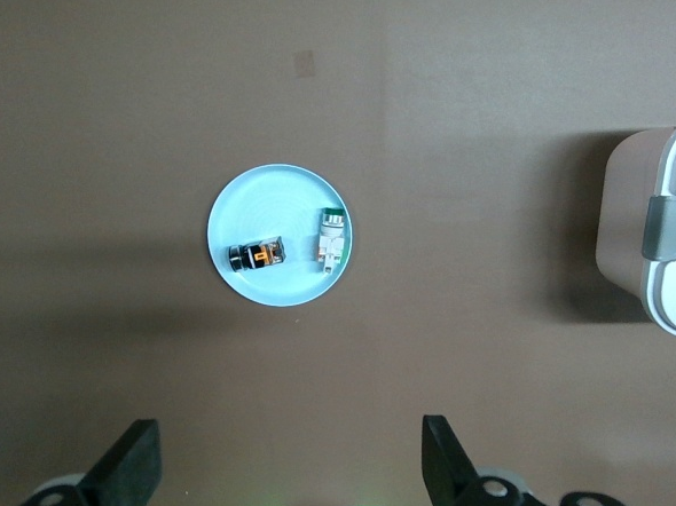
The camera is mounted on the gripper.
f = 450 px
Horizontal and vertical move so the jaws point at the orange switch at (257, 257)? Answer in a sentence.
To line the gripper up with the orange switch at (257, 257), it should move 7.3cm to the left and 3.0cm up.

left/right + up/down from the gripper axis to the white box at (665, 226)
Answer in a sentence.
To center the white box at (665, 226) on the tool axis, the gripper moves 34.2cm to the right and 7.1cm up.

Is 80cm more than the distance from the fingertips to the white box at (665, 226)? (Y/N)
Y

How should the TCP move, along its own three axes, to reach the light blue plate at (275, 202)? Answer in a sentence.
In the gripper frame, the offset from the fingertips to the light blue plate at (275, 202) is 5.1cm to the left, 9.9cm up and 42.1cm forward.

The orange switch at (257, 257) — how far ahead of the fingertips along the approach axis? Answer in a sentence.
The forward distance from the fingertips along the approach axis to the orange switch at (257, 257) is 40.3cm.

